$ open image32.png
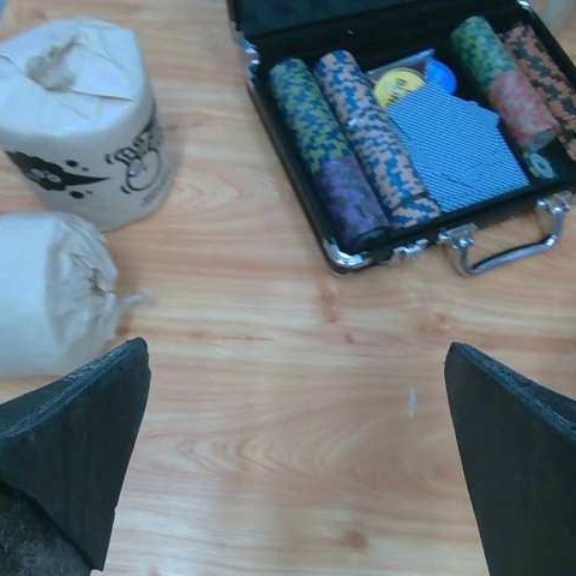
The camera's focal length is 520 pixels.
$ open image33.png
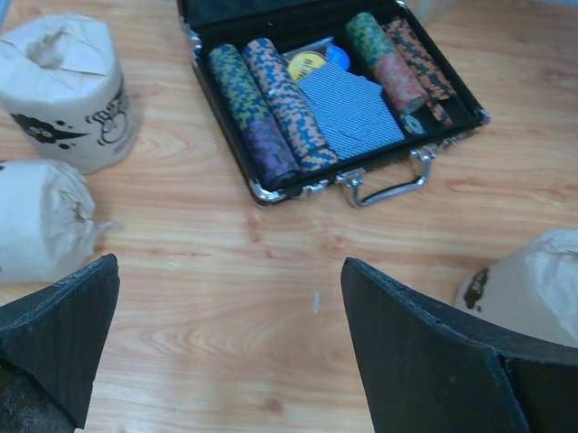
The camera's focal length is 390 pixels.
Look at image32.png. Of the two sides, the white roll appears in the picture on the left.
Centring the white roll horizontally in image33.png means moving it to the right.
